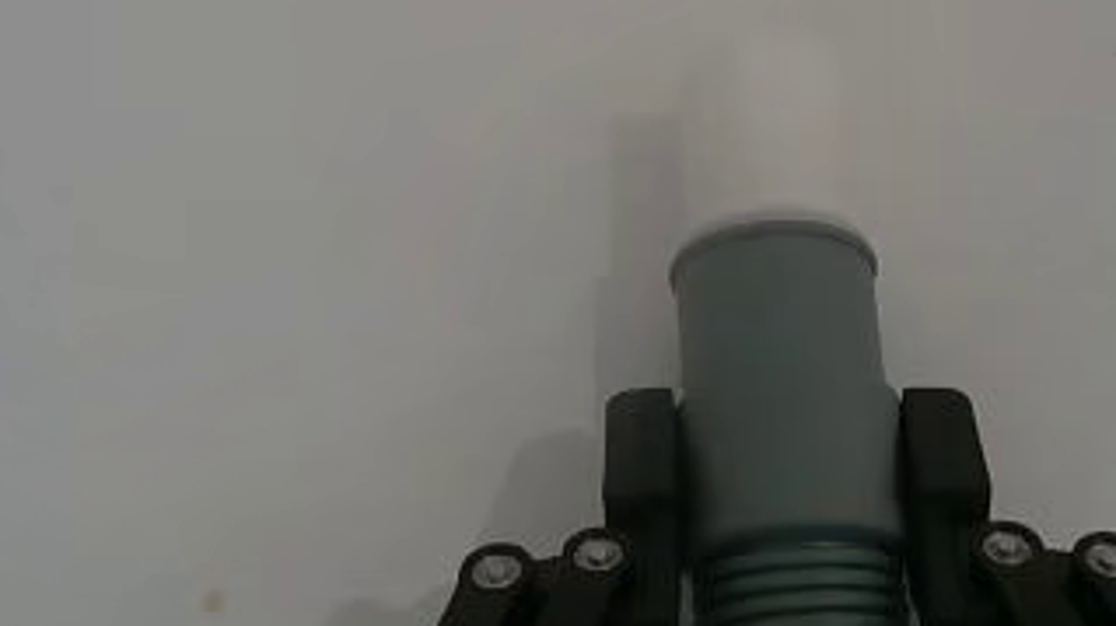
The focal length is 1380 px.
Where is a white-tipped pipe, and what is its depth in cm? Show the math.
Pixel: (764, 103)
Opposite edges: (683, 141), (837, 131)
Size in the image = √((837 − 683)² + (141 − 131)²) = 154 px
True size ≈ 2.0 cm
Depth = focal length × true size ÷ size in the image = 1380 × 2.0 ÷ 154 = 17.9 cm
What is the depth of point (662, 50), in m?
0.206
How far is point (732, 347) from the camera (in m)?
0.159
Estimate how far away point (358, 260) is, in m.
0.192
